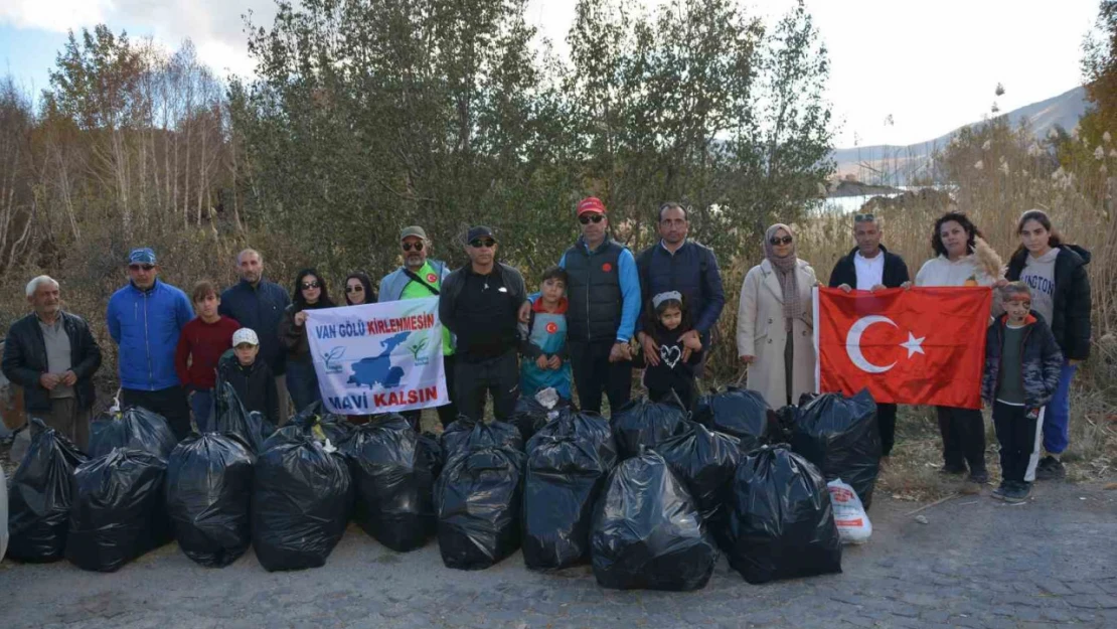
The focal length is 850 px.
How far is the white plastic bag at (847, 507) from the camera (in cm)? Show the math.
Opposite edges: (837, 478), (860, 544)
Real size ≈ 38.5 cm
Apparent size = √((860 - 837)² + (544 - 478)²) = 70 px
Distance = focal length × real size / apparent size = 850 × 38.5 / 70 = 467.5 cm
